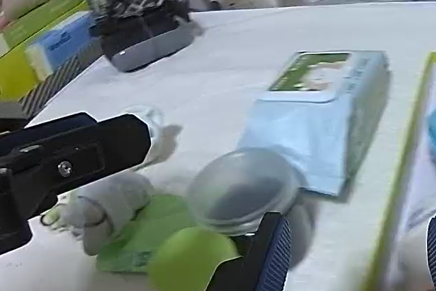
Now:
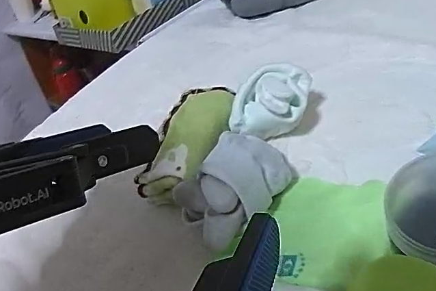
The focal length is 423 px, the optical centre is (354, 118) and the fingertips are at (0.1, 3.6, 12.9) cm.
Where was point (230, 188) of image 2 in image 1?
[99, 205]
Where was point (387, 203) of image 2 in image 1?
[191, 199]
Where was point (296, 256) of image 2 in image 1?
[150, 251]
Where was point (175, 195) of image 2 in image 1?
[64, 219]
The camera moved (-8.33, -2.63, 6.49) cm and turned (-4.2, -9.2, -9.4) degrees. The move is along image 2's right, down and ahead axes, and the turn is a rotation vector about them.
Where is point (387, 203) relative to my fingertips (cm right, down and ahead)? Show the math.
Same point in image 1: (191, 199)
Lens distortion: too large to triangulate
Depth by eye ≈ 20.1 cm
Right of the camera = (x − centre x) × depth / focal length = (387 − 354) × 20.1 / 423 = 1.6 cm
Down from the camera = (y − centre y) × depth / focal length = (203 − 118) × 20.1 / 423 = 4.0 cm
Offset = (right, down, depth) − fingertips = (1.6, 4.0, 20.1) − (0.1, 3.6, 12.9) = (1.5, 0.4, 7.2) cm
Between the fingers? no
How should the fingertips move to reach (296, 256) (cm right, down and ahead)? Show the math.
Same point in image 1: (150, 251)
Lens distortion: too large to triangulate
Depth by eye ≈ 23.8 cm
Right of the camera ≈ -3.4 cm
Down from the camera ≈ 8.1 cm
Offset = (right, down, depth) − fingertips = (-3.4, 8.1, 23.8) − (0.1, 3.6, 12.9) = (-3.5, 4.5, 10.9) cm
Between the fingers? no
